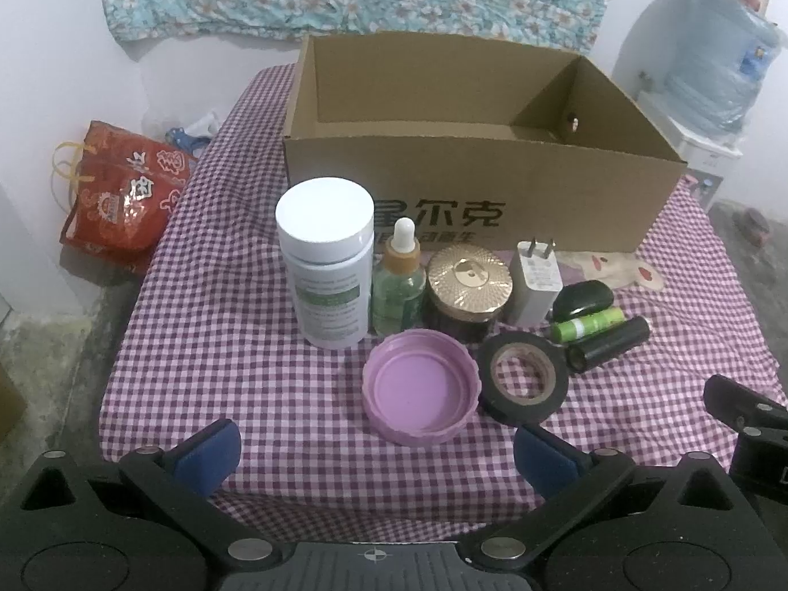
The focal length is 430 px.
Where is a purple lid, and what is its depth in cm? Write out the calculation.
Position in the image: (419, 387)
Edge pixels: (417, 328), (426, 446)
Apparent size = √((426 − 417)² + (446 − 328)²) = 118 px
True size ≈ 7.4 cm
Depth = focal length × true size ÷ apparent size = 430 × 7.4 ÷ 118 = 27.0 cm
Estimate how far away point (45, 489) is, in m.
0.066
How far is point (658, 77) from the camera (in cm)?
85.8
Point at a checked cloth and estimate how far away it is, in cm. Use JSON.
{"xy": [239, 360], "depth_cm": 27.8}
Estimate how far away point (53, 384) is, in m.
0.742
